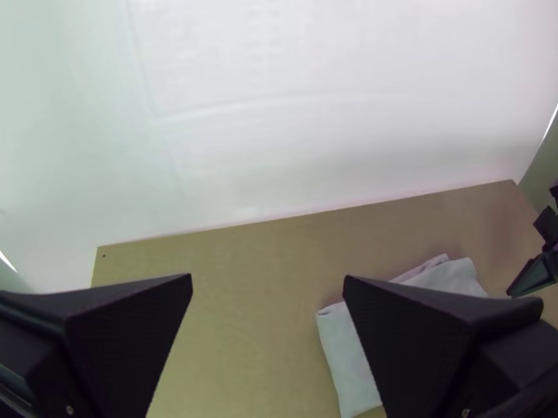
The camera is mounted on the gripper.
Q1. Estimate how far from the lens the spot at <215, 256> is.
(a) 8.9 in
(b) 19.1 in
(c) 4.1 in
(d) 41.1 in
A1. b

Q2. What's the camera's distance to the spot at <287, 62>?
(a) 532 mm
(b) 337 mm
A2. b

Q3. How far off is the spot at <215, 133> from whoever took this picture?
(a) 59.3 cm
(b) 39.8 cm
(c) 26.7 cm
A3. b

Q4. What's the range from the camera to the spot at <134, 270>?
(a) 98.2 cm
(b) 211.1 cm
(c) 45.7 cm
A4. c

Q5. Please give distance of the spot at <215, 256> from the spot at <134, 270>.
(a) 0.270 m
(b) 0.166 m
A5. b

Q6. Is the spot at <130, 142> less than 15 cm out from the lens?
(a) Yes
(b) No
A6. b

